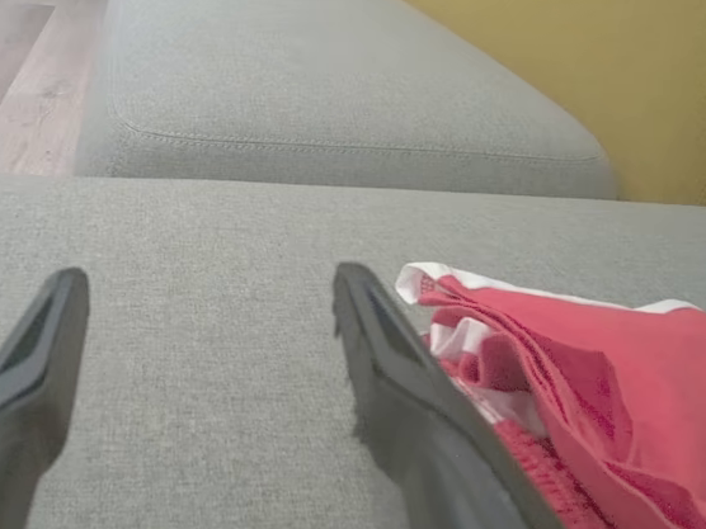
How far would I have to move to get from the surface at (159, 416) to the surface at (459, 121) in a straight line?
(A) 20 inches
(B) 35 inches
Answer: A
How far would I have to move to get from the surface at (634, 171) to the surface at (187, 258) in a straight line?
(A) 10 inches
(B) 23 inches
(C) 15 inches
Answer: B
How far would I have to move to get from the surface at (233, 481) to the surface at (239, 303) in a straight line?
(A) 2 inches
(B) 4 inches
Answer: B
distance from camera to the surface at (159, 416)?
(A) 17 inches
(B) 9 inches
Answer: B
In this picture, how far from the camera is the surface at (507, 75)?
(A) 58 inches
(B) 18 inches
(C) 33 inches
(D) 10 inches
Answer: C
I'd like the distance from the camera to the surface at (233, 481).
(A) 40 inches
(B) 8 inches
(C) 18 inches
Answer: B
